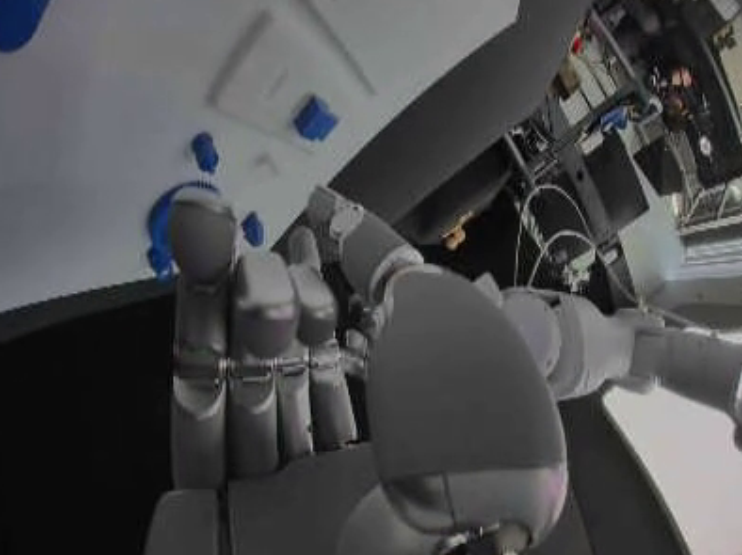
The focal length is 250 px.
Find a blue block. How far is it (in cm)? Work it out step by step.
Location: (315, 121)
Edges: (305, 136), (326, 105)
Size in pixels = √((326 - 305)² + (136 - 105)²) = 37 px
Actual size ≈ 2.2 cm
Depth = focal length × actual size / size in pixels = 250 × 2.2 / 37 = 14.9 cm
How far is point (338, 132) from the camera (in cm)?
20.2
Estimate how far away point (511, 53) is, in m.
0.216
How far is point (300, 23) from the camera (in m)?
0.101
